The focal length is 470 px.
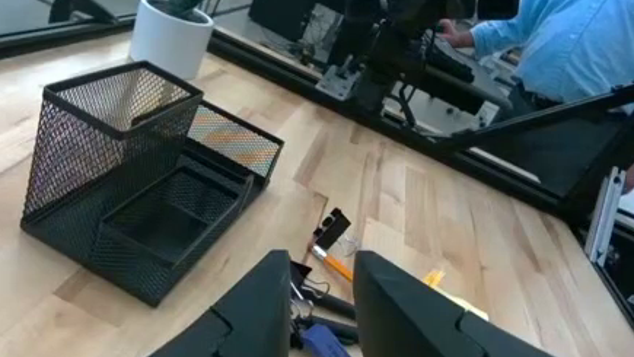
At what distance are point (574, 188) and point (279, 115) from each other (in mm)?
473

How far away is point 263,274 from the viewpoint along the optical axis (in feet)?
0.289

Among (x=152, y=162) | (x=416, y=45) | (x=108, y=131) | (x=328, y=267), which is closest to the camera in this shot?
(x=108, y=131)

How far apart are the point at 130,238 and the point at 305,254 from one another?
0.160 meters

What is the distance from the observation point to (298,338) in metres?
0.302

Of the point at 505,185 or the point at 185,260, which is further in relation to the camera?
the point at 505,185

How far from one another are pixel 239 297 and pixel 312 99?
709mm

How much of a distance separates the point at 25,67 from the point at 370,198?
0.398 meters

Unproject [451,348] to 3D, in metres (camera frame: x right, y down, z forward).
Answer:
(0.018, 0.023, 0.063)

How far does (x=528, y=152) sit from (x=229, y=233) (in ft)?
2.062

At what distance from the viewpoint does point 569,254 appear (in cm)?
65.5

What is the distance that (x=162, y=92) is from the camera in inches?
13.92

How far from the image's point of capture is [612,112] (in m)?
0.751

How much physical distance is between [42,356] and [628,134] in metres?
0.780

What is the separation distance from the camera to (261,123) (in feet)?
2.001

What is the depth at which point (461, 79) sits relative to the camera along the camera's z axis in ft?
3.806

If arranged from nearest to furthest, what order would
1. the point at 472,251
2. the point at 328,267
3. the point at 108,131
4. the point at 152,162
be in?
the point at 108,131
the point at 152,162
the point at 328,267
the point at 472,251

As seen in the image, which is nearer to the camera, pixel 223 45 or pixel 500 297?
pixel 500 297

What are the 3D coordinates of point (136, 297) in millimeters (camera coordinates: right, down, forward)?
(-111, 73, 280)

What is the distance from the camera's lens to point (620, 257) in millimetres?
769

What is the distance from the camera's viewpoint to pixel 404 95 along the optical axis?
0.797 meters

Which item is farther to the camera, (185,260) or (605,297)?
(605,297)

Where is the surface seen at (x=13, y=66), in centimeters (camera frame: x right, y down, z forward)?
(-31.2, -11.6, 46.3)
